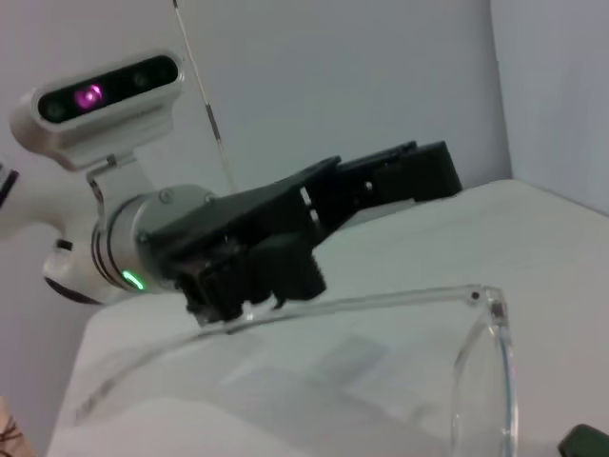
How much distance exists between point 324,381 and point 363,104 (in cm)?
38.3

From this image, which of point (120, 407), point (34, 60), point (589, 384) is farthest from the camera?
point (34, 60)

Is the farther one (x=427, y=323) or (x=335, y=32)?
(x=335, y=32)

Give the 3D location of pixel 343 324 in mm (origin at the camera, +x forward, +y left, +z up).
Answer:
(558, -31, -92)

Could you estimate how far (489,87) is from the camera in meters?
0.758

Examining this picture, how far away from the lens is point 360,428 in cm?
41.7

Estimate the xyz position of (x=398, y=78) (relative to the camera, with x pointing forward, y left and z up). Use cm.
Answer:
(72.7, -11.0, 19.0)

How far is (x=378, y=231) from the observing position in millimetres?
752

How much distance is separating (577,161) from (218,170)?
42.3 centimetres

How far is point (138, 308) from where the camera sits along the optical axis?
69.5 centimetres

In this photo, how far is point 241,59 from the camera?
67.6cm

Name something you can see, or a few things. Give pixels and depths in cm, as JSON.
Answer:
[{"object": "lens", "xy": [487, 367], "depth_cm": 45.3}]

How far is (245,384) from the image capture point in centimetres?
49.9

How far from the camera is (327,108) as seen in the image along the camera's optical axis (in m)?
0.722

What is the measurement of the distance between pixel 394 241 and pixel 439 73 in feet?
0.729

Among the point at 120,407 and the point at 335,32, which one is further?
the point at 335,32

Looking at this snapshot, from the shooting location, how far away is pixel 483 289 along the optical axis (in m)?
0.556

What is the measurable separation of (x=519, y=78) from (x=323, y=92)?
0.791 feet
